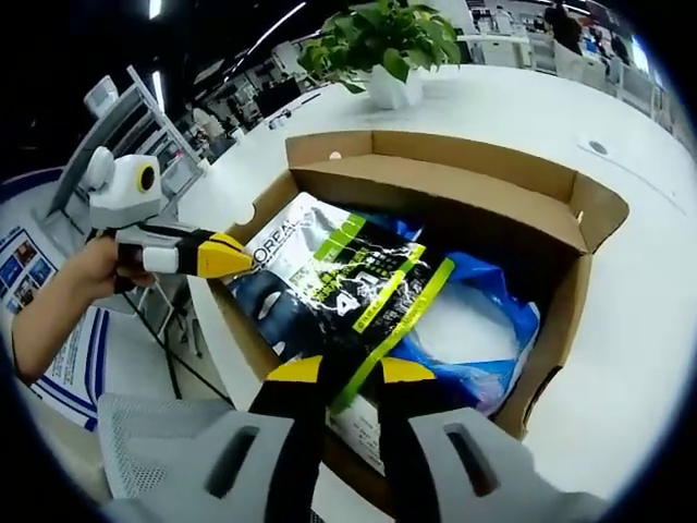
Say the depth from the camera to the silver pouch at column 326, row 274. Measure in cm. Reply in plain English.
Along the camera's viewing axis, the silver pouch at column 326, row 274 is 16.1 cm out.
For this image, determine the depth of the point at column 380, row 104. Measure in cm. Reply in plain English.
The distance from the camera to the point at column 380, row 104 is 48.7 cm.
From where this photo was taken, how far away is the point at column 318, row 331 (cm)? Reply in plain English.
The distance between the lens and the point at column 318, row 331 is 13.9 cm.
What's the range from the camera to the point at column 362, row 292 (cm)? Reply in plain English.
The camera is separated from the point at column 362, row 292 by 14.4 cm.
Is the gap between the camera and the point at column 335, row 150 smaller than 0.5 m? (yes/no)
Yes
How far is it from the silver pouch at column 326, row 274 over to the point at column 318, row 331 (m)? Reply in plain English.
The silver pouch at column 326, row 274 and the point at column 318, row 331 are 0.042 m apart.
